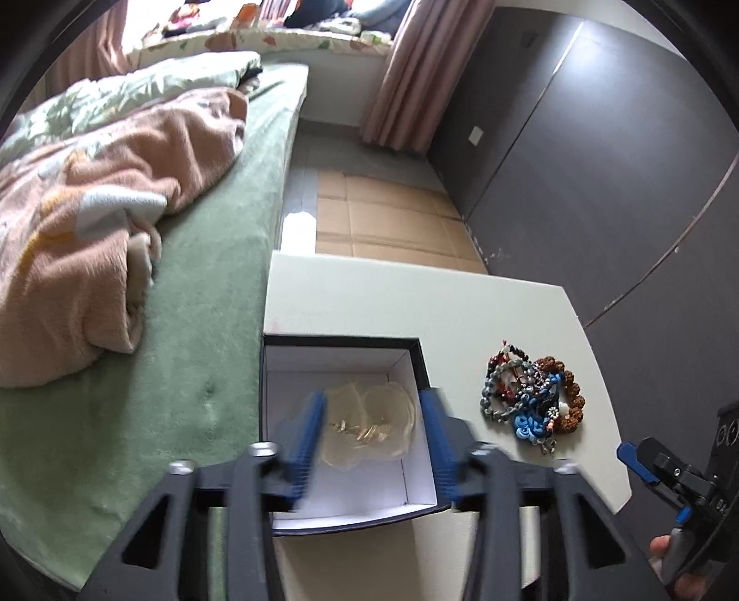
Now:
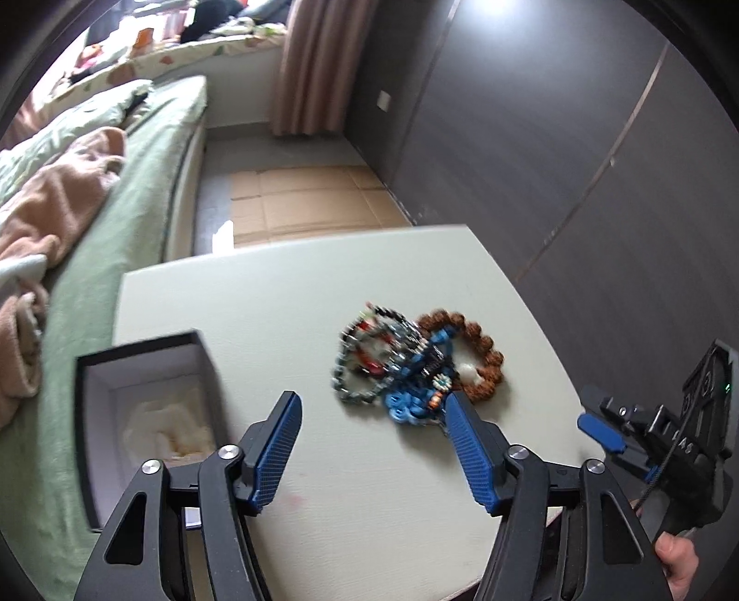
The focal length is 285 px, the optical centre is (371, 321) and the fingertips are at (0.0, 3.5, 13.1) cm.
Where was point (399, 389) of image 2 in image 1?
[525, 413]
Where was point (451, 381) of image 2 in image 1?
[558, 413]
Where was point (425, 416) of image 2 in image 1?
[541, 436]
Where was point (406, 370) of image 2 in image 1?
[533, 400]
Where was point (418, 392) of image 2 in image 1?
[537, 418]
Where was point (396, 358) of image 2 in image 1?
[527, 389]
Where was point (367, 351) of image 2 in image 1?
[503, 380]
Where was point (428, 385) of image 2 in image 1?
[542, 414]
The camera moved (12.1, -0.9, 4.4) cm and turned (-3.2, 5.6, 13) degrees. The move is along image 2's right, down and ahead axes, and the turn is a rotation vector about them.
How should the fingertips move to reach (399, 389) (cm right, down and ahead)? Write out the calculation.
In image 1: (525, 413)
Lens distortion: too large to triangulate
Depth ~ 21.6 cm
Right of the camera ~ 2.2 cm
Down from the camera ~ 5.3 cm
Offset = (right, down, depth) - fingertips = (2.2, 5.3, 21.6) - (0.0, 3.5, 13.1) = (2.2, 1.8, 8.5) cm
Is that point where the fingertips would close? no
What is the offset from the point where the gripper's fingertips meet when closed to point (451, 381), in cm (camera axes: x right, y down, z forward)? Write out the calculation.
In image 1: (558, 413)
Lens distortion: too large to triangulate
Depth ~ 21.9 cm
Right of the camera ~ 6.4 cm
Down from the camera ~ 4.8 cm
Offset = (right, down, depth) - fingertips = (6.4, 4.8, 21.9) - (0.0, 3.5, 13.1) = (6.4, 1.3, 8.8) cm
Is that point where the fingertips would close? no
